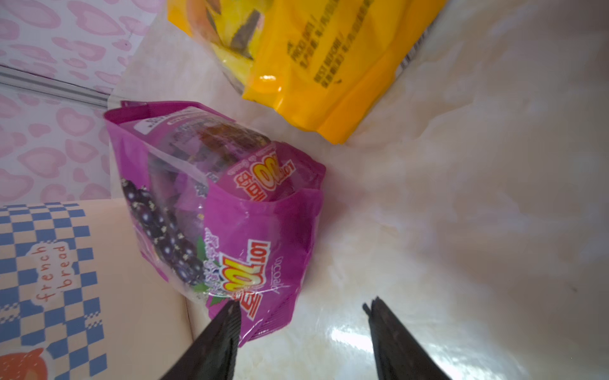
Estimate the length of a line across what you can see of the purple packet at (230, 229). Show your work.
Real span ≈ 13.5 cm
Edges: (118, 177), (307, 265)
Span in pixels = √((307 - 118)² + (265 - 177)²) = 208 px
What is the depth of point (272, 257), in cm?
12.0
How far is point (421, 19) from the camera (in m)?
0.091
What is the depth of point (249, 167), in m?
0.121
